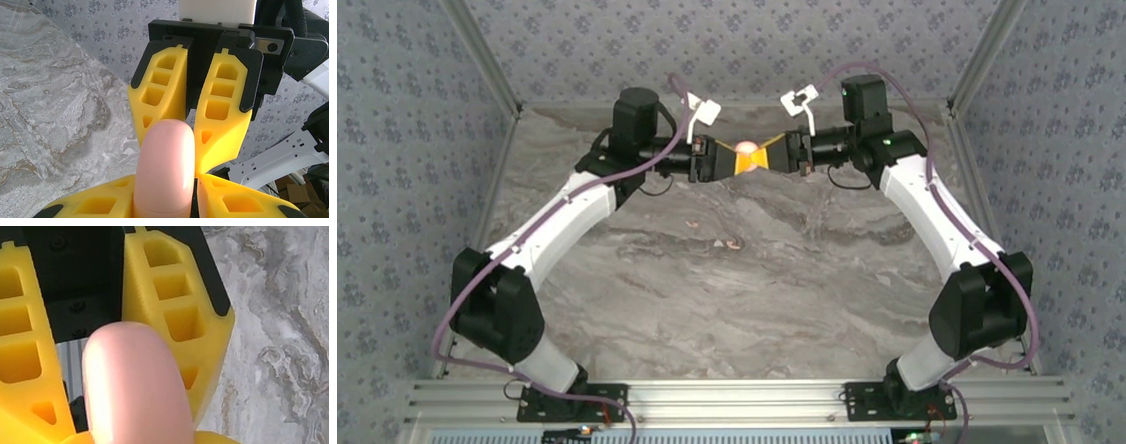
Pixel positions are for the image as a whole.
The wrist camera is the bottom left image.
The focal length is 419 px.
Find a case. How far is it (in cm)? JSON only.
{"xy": [137, 427], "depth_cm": 7.7}
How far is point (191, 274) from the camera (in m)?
0.124
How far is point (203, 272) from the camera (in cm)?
12.6
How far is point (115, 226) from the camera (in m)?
0.137
